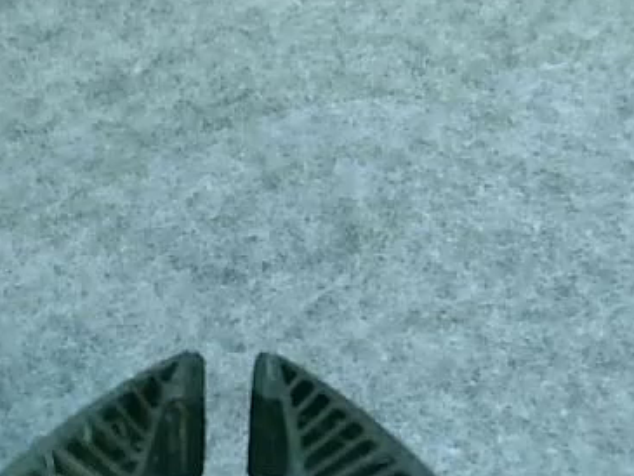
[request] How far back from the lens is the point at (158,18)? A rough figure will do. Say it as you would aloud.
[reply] twenty-one centimetres
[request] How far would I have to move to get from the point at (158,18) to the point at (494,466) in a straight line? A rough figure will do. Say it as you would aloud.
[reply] fourteen centimetres
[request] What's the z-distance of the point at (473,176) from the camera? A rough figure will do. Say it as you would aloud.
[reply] nineteen centimetres
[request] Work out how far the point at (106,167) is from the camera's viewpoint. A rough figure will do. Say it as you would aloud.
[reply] nineteen centimetres
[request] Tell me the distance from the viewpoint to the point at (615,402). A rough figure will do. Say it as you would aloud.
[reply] seventeen centimetres
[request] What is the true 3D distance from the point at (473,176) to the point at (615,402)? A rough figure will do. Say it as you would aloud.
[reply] six centimetres
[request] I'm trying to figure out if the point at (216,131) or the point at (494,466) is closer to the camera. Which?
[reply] the point at (494,466)
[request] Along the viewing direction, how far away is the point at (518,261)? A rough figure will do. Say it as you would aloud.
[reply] eighteen centimetres
